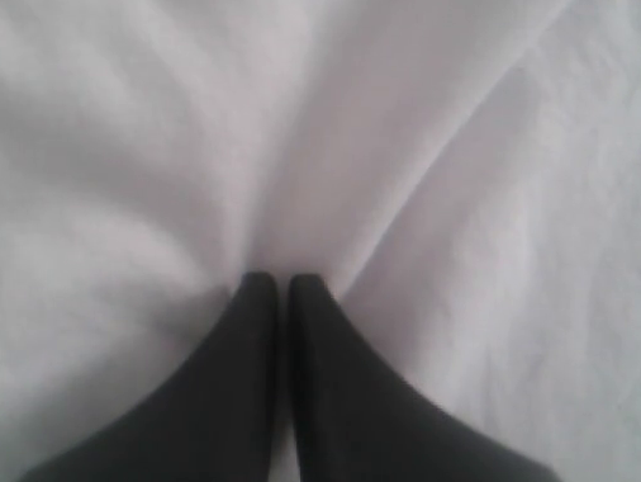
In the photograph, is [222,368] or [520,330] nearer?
[222,368]

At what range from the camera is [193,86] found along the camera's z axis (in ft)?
0.399

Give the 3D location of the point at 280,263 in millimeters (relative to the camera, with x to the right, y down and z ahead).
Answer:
(-9, 5, 133)

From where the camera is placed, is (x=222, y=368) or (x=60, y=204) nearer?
(x=222, y=368)

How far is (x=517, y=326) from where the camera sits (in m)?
0.154

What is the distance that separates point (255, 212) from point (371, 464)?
7.7 cm

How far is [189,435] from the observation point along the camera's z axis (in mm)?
70

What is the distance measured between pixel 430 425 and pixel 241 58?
0.276 ft

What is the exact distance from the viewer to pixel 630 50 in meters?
0.156

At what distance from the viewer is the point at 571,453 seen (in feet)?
0.544

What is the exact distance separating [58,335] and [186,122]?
0.156 feet

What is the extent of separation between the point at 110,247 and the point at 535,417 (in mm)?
110

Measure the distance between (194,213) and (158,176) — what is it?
10 millimetres

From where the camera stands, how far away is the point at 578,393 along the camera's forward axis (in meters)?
0.164

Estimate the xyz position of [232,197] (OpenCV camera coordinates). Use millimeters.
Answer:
(-18, -9, 127)

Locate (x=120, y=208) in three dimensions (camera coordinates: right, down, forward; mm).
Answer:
(-39, -6, 120)

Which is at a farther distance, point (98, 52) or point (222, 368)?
point (98, 52)

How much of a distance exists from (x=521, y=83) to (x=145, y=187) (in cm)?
9.0

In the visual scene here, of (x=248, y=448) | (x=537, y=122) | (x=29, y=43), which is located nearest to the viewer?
(x=248, y=448)

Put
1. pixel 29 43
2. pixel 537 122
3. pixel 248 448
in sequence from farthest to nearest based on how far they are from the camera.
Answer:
pixel 537 122
pixel 29 43
pixel 248 448

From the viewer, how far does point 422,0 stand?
13.8cm

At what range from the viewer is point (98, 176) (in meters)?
0.118

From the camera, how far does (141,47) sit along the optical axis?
118 mm
